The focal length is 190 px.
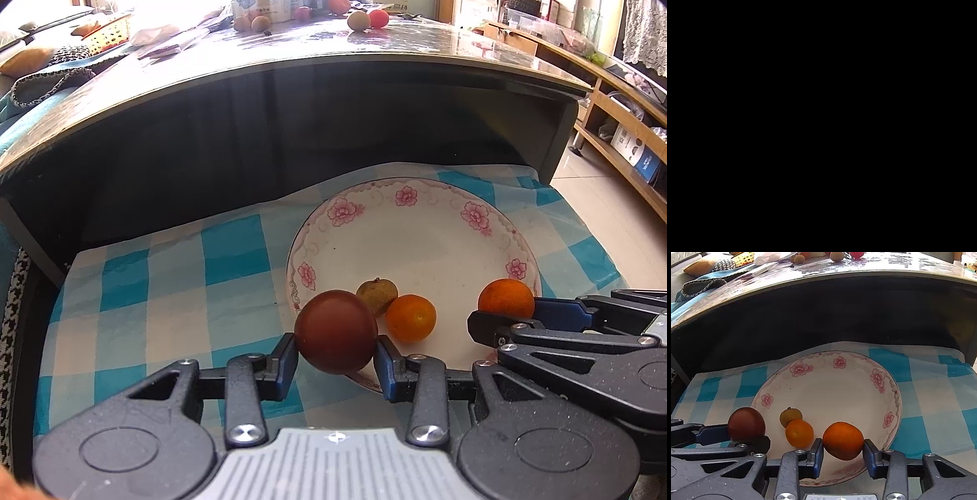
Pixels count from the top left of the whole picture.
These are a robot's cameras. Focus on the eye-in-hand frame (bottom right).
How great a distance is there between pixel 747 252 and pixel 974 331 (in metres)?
1.24

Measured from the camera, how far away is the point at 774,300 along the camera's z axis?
230mm

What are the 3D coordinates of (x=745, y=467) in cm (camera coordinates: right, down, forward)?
(-3.9, 4.3, 7.7)

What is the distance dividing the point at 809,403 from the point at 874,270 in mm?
179

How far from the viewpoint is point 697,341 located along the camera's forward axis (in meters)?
0.29

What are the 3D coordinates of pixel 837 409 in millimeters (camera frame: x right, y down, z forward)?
(16, 39, 217)

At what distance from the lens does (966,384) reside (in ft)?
0.66

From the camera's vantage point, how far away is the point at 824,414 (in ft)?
0.71

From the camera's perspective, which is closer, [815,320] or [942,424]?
[942,424]

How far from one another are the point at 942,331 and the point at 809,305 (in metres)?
0.19

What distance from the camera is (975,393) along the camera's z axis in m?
0.19

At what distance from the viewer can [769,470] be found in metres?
0.08

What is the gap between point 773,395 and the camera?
243 millimetres

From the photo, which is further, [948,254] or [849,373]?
[948,254]

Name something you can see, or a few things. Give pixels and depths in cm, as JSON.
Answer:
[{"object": "orange", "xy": [842, 440], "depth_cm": 12.0}, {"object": "tomato", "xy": [746, 424], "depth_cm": 16.4}]

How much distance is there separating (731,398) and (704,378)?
0.378ft

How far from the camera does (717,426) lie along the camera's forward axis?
0.522 ft
